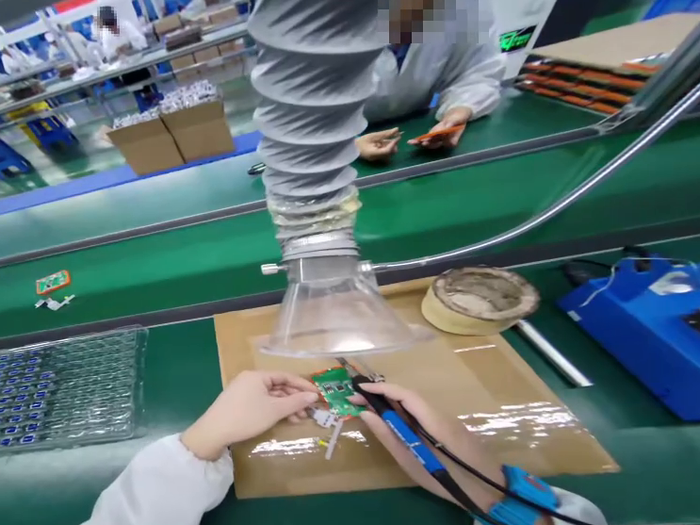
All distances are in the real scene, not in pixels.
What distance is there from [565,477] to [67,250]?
1.037 meters

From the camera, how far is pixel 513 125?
0.998 meters

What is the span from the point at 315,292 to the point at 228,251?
460 mm

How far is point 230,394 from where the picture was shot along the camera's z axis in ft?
0.904

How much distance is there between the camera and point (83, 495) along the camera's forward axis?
234 millimetres

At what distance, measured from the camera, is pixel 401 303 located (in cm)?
51.1

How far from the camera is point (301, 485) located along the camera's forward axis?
0.945ft

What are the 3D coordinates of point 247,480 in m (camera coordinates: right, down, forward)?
(-0.099, 0.320, 0.278)

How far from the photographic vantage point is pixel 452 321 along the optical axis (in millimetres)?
429

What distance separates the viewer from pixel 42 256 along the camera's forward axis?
0.609 meters

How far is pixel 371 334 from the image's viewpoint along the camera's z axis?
12.51 inches

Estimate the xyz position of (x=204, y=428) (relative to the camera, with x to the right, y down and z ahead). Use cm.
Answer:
(-13.1, 21.4, 24.1)

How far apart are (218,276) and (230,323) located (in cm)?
29.2

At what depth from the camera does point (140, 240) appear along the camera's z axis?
66.6 centimetres

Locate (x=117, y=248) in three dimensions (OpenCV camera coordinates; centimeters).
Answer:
(-58.2, -6.5, 64.9)
